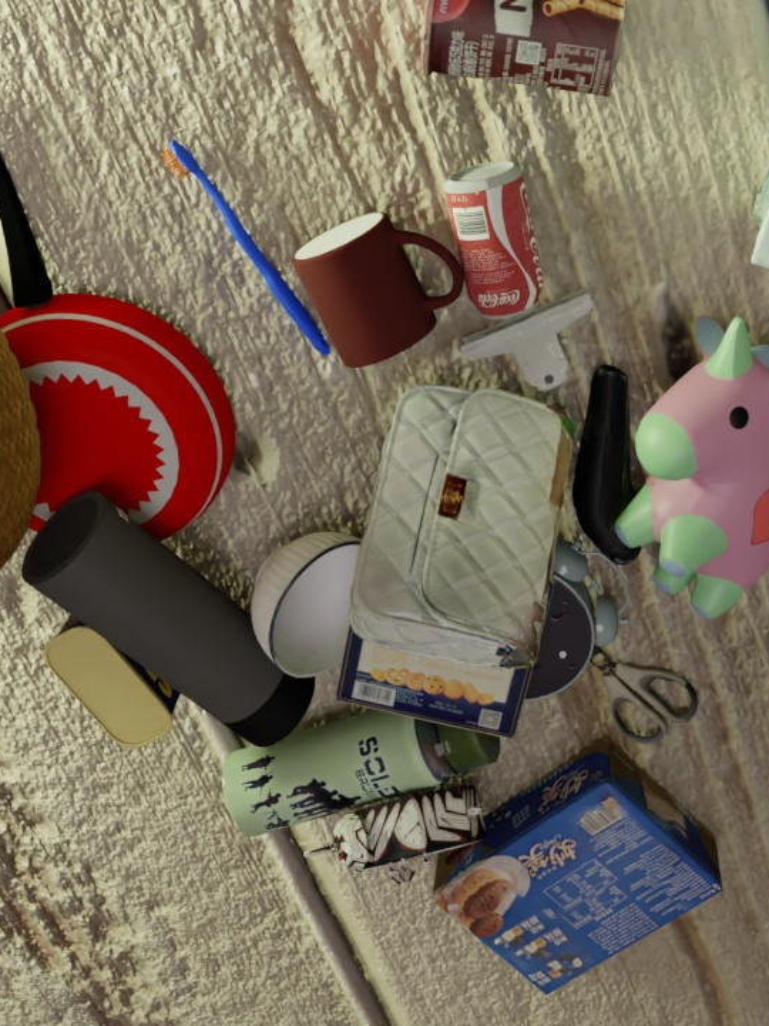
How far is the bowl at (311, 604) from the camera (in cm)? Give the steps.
Opposite edges: (307, 534), (306, 677)
Real size parallel to the image plane ≈ 11.2 cm
Size in pixels = sqrt((307 - 306)^2 + (677 - 534)^2) = 143 px
Focal length ≈ 1310 px
Distance from the camera = focal length * real size / size in pixels = 1310 * 11.2 / 143 = 102.6 cm
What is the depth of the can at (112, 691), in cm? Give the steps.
Opposite edges: (47, 641), (169, 732)
Real size parallel to the image plane ≈ 12.2 cm
Size in pixels = sqrt((169 - 47)^2 + (732 - 641)^2) = 152 px
Distance from the camera = focal length * real size / size in pixels = 1310 * 12.2 / 152 = 105.1 cm
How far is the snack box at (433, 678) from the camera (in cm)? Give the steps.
Opposite edges: (341, 664), (522, 704)
Real size parallel to the image plane ≈ 14.1 cm
Size in pixels = sqrt((522 - 341)^2 + (704 - 664)^2) = 185 px
Distance from the camera = focal length * real size / size in pixels = 1310 * 14.1 / 185 = 99.8 cm
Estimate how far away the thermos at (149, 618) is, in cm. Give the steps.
Opposite edges: (45, 521), (303, 718)
Real size parallel to the image plane ≈ 25.0 cm
Size in pixels = sqrt((303 - 45)^2 + (718 - 521)^2) = 325 px
Distance from the camera = focal length * real size / size in pixels = 1310 * 25.0 / 325 = 100.8 cm
